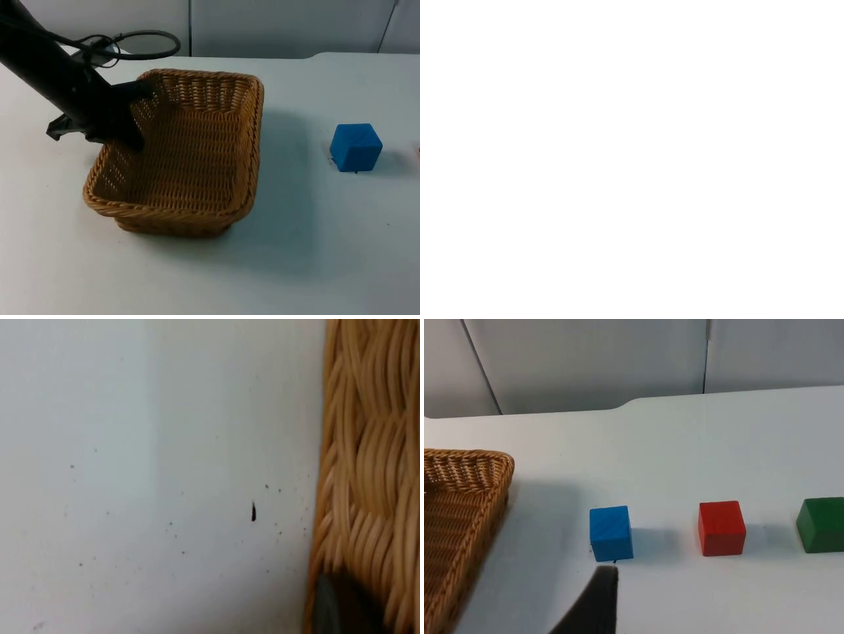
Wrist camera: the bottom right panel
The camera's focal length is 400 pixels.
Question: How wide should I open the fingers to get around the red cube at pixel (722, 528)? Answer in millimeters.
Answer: 59mm

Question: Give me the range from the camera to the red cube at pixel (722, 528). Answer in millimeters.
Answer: 456mm

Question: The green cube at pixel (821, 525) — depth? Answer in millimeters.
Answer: 450mm

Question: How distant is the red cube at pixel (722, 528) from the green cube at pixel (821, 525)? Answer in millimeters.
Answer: 109mm

